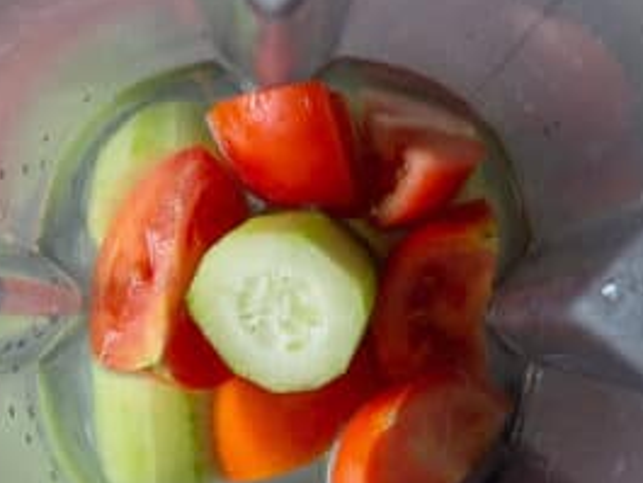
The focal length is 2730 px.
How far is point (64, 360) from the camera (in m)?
0.626
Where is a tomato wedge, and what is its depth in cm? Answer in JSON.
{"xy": [158, 256], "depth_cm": 59.6}
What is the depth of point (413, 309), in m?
0.610
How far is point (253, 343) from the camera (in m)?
0.592
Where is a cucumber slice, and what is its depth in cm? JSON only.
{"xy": [285, 299], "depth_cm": 58.5}
